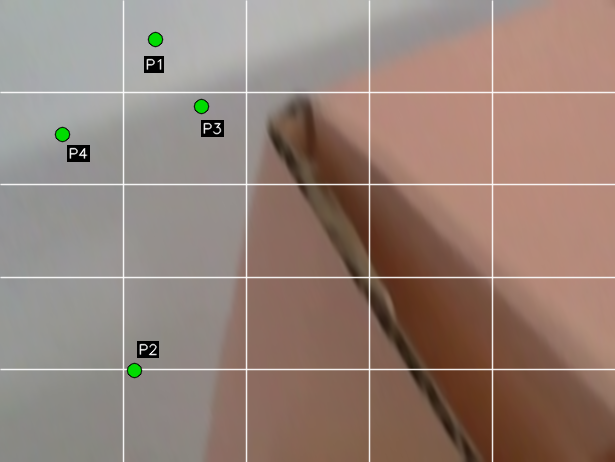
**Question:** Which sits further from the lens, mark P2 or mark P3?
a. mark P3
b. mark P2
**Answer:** a. mark P3

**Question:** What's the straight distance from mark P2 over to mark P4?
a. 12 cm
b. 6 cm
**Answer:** b. 6 cm

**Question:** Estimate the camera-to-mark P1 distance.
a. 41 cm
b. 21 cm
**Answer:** b. 21 cm

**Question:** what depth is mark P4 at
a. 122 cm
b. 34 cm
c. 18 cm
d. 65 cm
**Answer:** c. 18 cm

